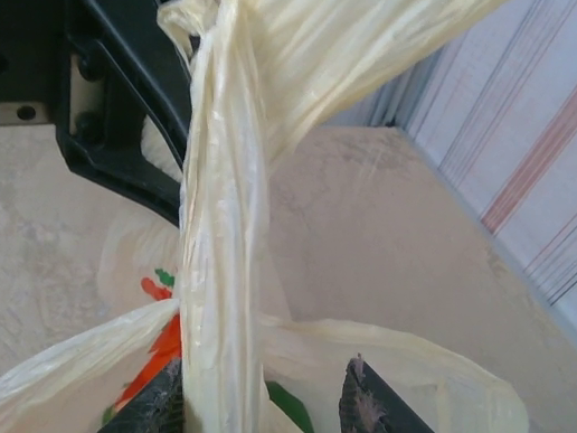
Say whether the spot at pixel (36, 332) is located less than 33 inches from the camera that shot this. yes
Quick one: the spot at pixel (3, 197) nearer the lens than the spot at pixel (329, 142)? yes
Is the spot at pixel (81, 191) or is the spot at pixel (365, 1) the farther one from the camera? the spot at pixel (81, 191)
